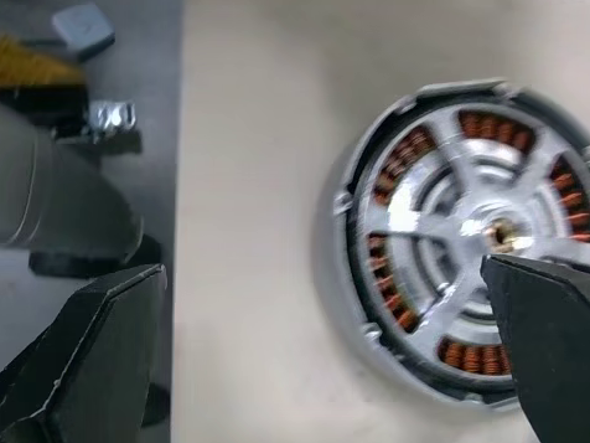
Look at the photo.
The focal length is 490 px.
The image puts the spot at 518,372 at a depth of 9.0 centimeters.
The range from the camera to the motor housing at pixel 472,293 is 14.9 centimeters.
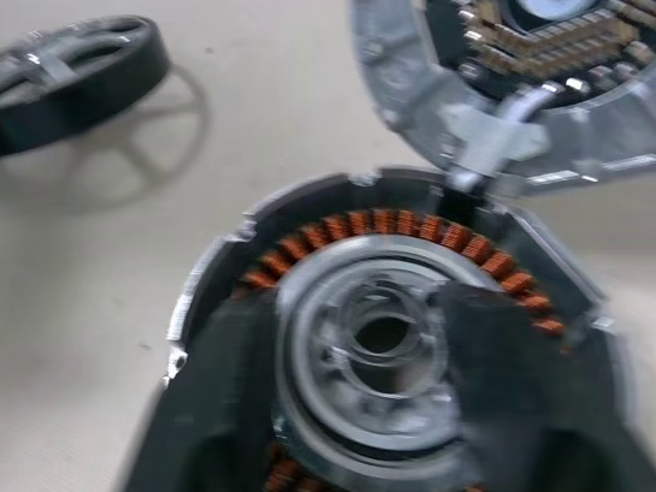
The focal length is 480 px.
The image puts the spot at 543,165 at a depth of 10.8 centimeters.
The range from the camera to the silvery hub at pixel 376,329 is 10.7 centimeters.
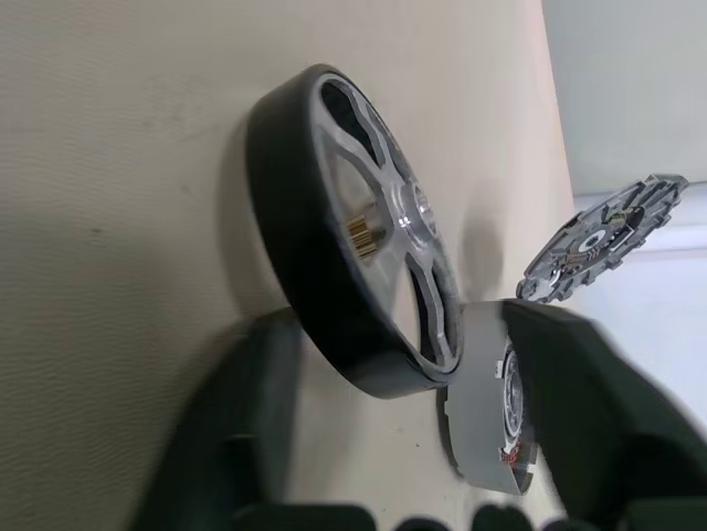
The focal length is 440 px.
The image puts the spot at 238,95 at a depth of 9.8 centimeters.
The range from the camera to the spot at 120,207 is 7.3 centimeters.
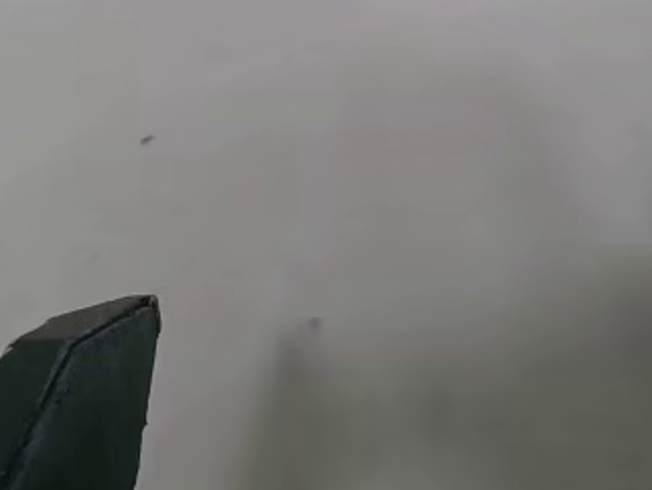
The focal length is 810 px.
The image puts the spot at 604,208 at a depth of 16.5 centimeters.
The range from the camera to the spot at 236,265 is 16.3 centimeters.
